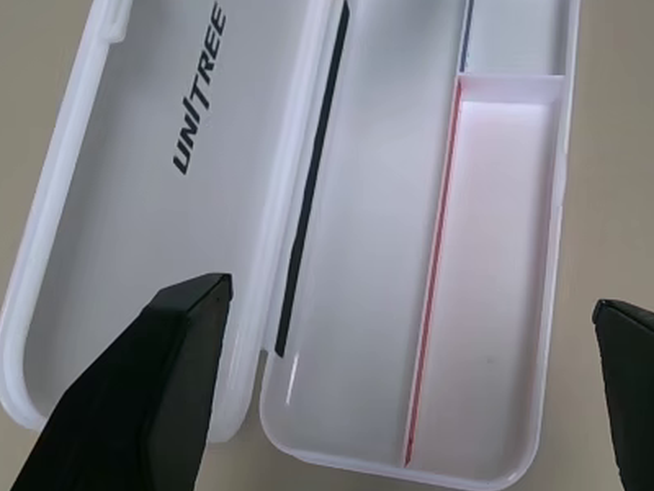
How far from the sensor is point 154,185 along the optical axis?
0.574ft

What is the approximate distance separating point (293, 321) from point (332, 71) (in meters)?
0.094

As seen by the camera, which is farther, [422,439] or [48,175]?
[422,439]

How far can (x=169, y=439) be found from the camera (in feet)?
0.285

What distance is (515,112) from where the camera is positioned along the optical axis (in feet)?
0.739

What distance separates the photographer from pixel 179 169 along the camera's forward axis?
0.603ft

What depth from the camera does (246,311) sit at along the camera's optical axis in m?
0.207

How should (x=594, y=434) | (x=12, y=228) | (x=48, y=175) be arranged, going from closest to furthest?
(x=48, y=175) < (x=594, y=434) < (x=12, y=228)

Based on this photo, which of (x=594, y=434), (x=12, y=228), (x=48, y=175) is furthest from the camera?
(x=12, y=228)

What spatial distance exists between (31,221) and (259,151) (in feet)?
0.281

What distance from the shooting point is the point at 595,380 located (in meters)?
0.191

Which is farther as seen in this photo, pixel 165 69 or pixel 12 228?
pixel 12 228

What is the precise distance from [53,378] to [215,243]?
0.067m

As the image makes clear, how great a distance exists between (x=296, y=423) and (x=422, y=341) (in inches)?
1.90

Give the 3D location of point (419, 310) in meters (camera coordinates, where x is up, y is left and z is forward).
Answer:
(-0.021, -0.030, 0.210)

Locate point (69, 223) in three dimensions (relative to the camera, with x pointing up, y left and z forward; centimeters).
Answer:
(0.5, 5.7, 14.8)

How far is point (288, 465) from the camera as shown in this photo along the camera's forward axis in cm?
20.5

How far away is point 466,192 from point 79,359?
0.133 meters

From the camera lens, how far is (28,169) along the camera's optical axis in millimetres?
273

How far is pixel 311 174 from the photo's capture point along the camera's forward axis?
0.233 m

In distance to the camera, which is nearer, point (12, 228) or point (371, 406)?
point (371, 406)

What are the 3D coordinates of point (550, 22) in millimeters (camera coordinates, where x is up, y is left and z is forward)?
(81, -81, 236)

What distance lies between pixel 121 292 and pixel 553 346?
0.419ft
